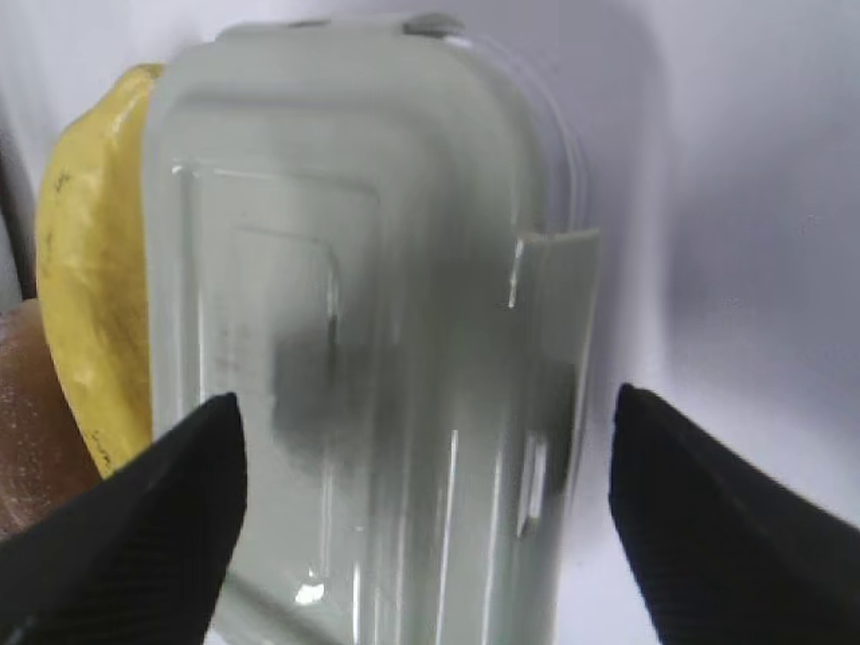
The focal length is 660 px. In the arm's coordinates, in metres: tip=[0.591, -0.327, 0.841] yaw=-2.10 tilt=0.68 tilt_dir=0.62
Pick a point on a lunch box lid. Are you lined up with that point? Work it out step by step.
Lunch box lid: at (364, 337)
Spot straight below the gripper: (426, 436)
Gap right in the picture ≈ -0.005 m
Gap up in the picture ≈ 0.020 m
Picture right, in the arm's axes = (cos(yaw), sin(yaw)) = (cos(-2.10), sin(-2.10)) = (-0.505, -0.863)
Picture up, in the arm's axes = (-sin(yaw), cos(yaw)) = (0.863, -0.505)
Move = gap right · picture right + gap up · picture up = -0.005 · (-0.505, -0.863) + 0.020 · (0.863, -0.505) = (0.020, -0.006) m
New position = tip + move = (0.591, -0.327) + (0.020, -0.006) = (0.611, -0.333) m
Distance to move = √(0.020² + (-0.006)²) = 0.021 m
Lined up (within 0.02 m)? 0.021 ≥ 0.02, so no
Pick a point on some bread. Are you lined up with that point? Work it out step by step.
Bread: at (27, 405)
Spot straight below the gripper: (426, 436)
Gap right in the picture ≈ -0.177 m
Gap up in the picture ≈ -0.030 m, after correcting for the viewing angle (in raw pixels, the point is above the landing spot)
Picture right, in the arm's axes = (cos(yaw), sin(yaw)) = (cos(-2.10), sin(-2.10)) = (-0.505, -0.863)
Picture up, in the arm's axes = (-sin(yaw), cos(yaw)) = (0.863, -0.505)
Move = gap right · picture right + gap up · picture up = -0.177 · (-0.505, -0.863) + (-0.030) · (0.863, -0.505) = (0.063, 0.168) m
New position = tip + move = (0.591, -0.327) + (0.063, 0.168) = (0.654, -0.159) m
Distance to move = √(0.063² + 0.168²) = 0.179 m
Lined up (within 0.02 m)? 0.179 ≥ 0.02, so no
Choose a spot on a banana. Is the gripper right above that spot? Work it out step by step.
Banana: at (88, 297)
Spot straight below the gripper: (426, 436)
Gap right in the picture ≈ -0.150 m
Gap up in the picture ≈ 0.009 m
Picture right, in the arm's axes = (cos(yaw), sin(yaw)) = (cos(-2.10), sin(-2.10)) = (-0.505, -0.863)
Picture up, in the arm's axes = (-sin(yaw), cos(yaw)) = (0.863, -0.505)
Move = gap right · picture right + gap up · picture up = -0.150 · (-0.505, -0.863) + 0.009 · (0.863, -0.505) = (0.084, 0.125) m
New position = tip + move = (0.591, -0.327) + (0.084, 0.125) = (0.675, -0.202) m
Distance to move = √(0.084² + 0.125²) = 0.151 m
Lined up (within 0.02 m)? 0.151 ≥ 0.02, so no
